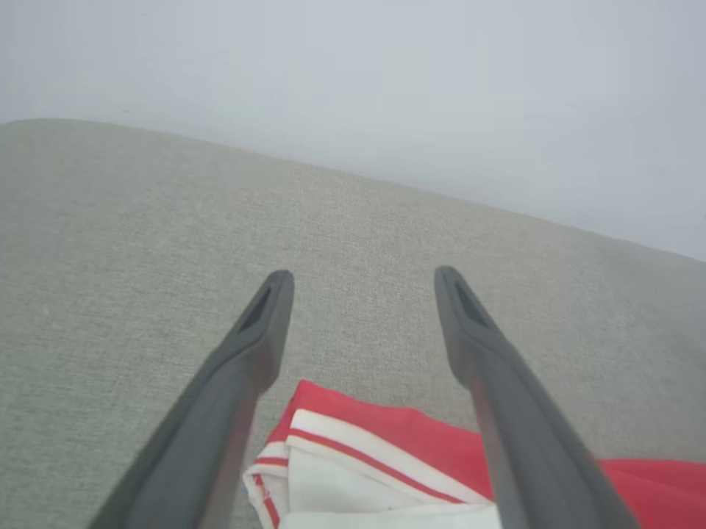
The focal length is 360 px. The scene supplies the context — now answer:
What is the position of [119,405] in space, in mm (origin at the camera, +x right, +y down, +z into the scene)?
(-121, 74, 196)

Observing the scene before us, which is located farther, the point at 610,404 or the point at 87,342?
the point at 610,404

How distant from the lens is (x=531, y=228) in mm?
444

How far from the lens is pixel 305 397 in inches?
8.37

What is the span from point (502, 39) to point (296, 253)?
0.439 m

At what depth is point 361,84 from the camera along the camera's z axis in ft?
1.741

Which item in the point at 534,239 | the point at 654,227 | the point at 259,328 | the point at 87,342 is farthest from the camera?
the point at 654,227

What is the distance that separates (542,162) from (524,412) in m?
0.655

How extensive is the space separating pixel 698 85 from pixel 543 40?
0.926 feet

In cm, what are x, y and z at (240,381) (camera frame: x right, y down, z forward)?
(-2.2, 2.3, 7.2)

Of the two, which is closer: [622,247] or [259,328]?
[259,328]

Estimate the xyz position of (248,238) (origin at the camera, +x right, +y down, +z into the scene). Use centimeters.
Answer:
(-8.6, -2.2, 30.6)

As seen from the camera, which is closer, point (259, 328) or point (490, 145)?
point (259, 328)

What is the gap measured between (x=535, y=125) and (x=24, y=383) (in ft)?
2.173

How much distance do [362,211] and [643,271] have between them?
0.369m

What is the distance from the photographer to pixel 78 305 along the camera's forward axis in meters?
0.232

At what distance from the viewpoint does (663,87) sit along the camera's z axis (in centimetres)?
51.1

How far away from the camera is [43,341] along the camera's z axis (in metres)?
0.212

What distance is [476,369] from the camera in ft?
0.243

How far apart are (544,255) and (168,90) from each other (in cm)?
57.6

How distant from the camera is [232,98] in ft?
1.815

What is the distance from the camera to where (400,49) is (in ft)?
1.631

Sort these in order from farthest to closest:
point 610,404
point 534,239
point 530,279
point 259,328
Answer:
point 534,239, point 530,279, point 610,404, point 259,328
